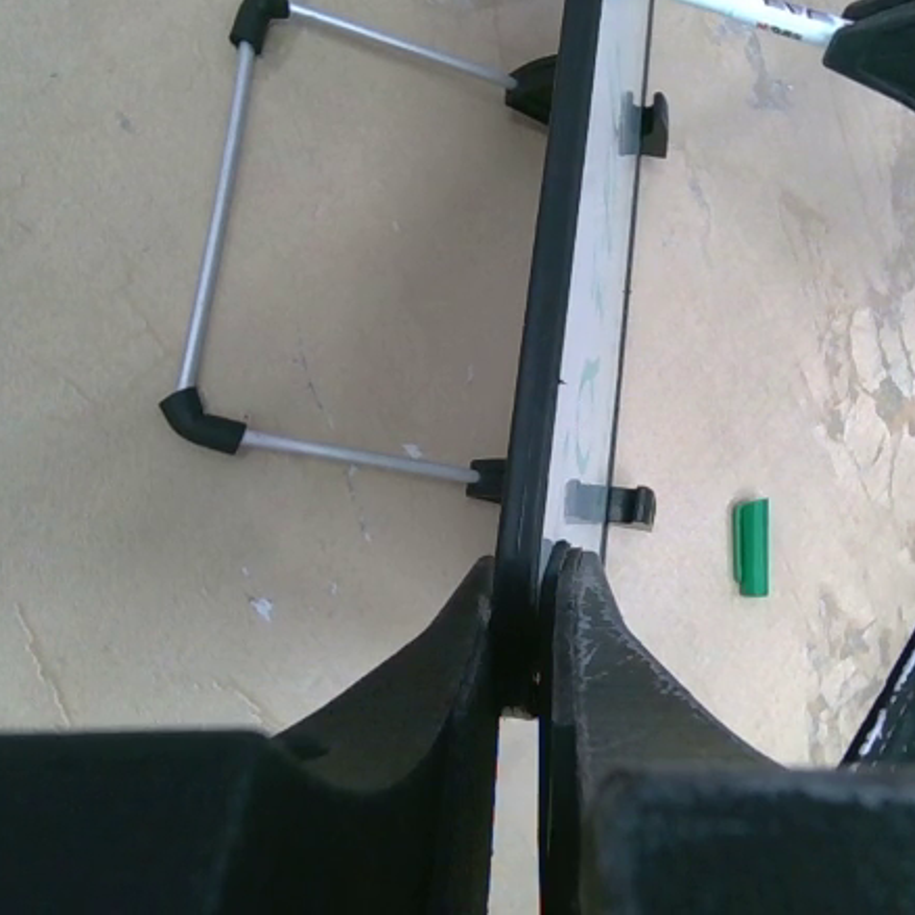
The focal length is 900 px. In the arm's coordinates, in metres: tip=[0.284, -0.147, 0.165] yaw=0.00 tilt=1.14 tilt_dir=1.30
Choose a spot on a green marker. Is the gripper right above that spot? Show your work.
Green marker: at (755, 508)
Where the gripper would land: (306, 606)
Error right in the image ≈ 0.186 m
Error up in the image ≈ 0.046 m
Image right, in the arm's axes = (cos(yaw), sin(yaw)) = (cos(0.00), sin(0.00)) = (1.000, 0.000)
Image up, in the arm's axes = (-sin(yaw), cos(yaw)) = (0.000, 1.000)
Move = error right * image right + error up * image up = 0.186 * (1.000, 0.000) + 0.046 * (0.000, 1.000) = (0.186, 0.046) m
Target = tip + move = (0.284, -0.147) + (0.186, 0.046) = (0.470, -0.101) m
Length of the move = sqrt(0.186^2 + 0.046^2) = 0.192 m
Lined up (within 0.02 m)? 0.192 >= 0.02, so no
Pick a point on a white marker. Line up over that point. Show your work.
White marker: at (748, 7)
Where the gripper would land: (306, 606)
Error right in the image ≈ 0.102 m
Error up in the image ≈ 0.191 m
Image right, in the arm's axes = (cos(yaw), sin(yaw)) = (cos(0.00), sin(0.00)) = (1.000, 0.000)
Image up, in the arm's axes = (-sin(yaw), cos(yaw)) = (0.000, 1.000)
Move = error right * image right + error up * image up = 0.102 * (1.000, 0.000) + 0.191 * (0.000, 1.000) = (0.102, 0.191) m
Target = tip + move = (0.284, -0.147) + (0.102, 0.191) = (0.386, 0.044) m
Length of the move = sqrt(0.102^2 + 0.191^2) = 0.217 m
Lined up to begin with (within 0.02 m)? 0.217 >= 0.02, so no
